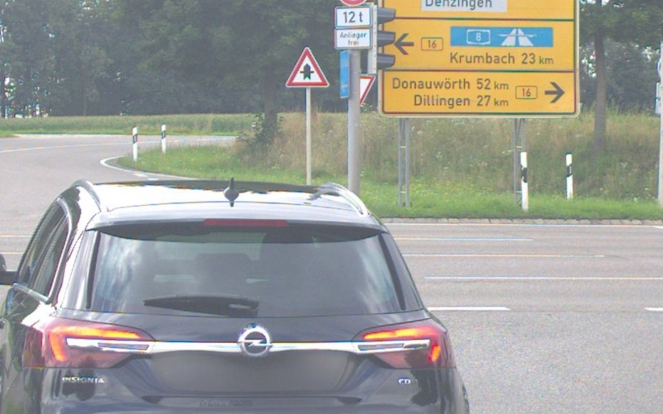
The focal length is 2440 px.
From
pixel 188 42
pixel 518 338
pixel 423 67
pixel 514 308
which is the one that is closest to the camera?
pixel 518 338

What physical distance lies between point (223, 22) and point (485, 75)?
29.1 metres

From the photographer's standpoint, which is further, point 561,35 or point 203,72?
point 203,72

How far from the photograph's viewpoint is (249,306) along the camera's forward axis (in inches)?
334

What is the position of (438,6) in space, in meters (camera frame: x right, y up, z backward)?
(1.77, 3.29, -40.18)

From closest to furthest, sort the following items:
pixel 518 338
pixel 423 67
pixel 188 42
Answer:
pixel 518 338 < pixel 423 67 < pixel 188 42

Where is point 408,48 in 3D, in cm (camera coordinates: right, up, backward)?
(127, 260, -4025)

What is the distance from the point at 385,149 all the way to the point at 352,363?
2176 inches

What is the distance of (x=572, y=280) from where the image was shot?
26829 mm

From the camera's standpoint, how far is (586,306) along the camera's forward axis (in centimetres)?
2337

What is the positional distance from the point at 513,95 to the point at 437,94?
132 cm

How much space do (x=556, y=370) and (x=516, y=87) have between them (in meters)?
22.8

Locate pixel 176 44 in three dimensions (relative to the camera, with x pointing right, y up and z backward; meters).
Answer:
(-4.49, 4.68, -70.85)

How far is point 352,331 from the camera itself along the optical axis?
848cm

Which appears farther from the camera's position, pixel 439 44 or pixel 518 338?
pixel 439 44

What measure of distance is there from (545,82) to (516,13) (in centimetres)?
124

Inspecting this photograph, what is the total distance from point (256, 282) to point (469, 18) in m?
32.2

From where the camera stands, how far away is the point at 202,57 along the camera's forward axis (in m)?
69.1

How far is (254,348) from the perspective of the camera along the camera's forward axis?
845 centimetres

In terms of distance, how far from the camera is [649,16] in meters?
56.3

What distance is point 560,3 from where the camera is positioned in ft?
133

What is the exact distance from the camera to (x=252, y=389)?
8.41 m
